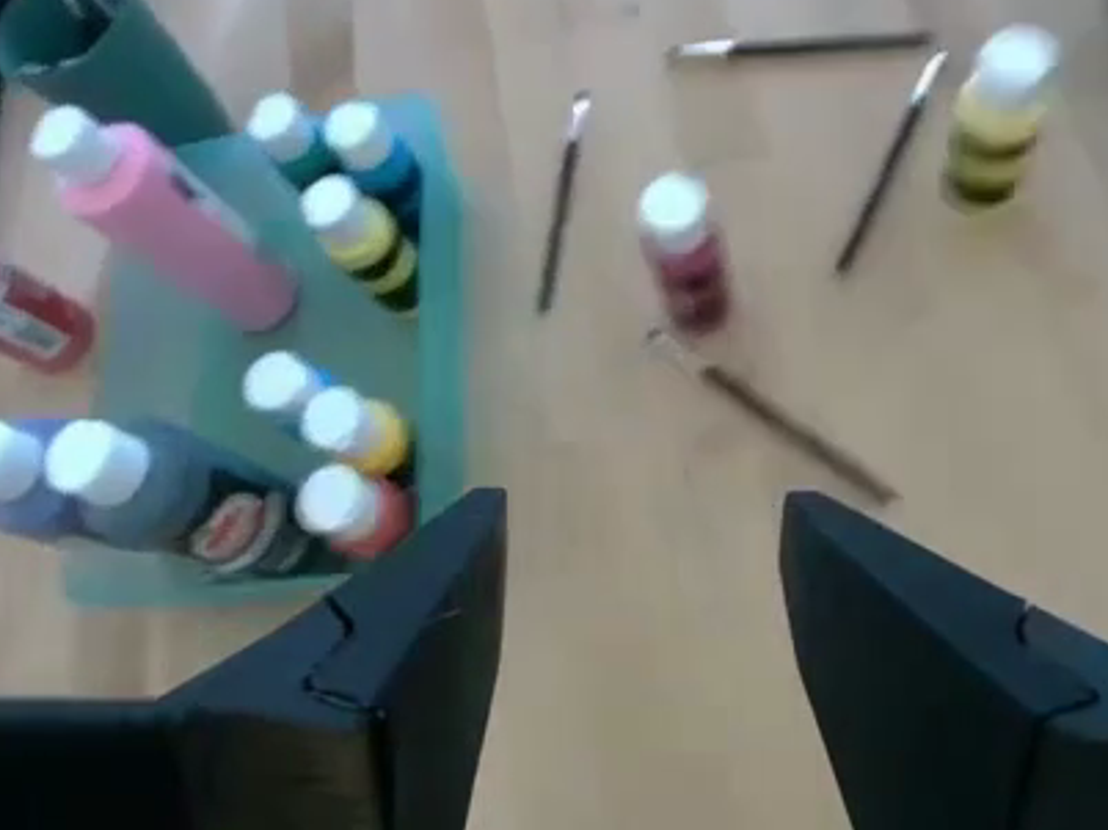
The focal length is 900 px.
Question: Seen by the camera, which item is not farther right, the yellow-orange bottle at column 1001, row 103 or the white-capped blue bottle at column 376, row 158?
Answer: The white-capped blue bottle.

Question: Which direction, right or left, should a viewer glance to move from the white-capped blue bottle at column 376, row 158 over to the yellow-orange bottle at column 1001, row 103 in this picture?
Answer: Right.

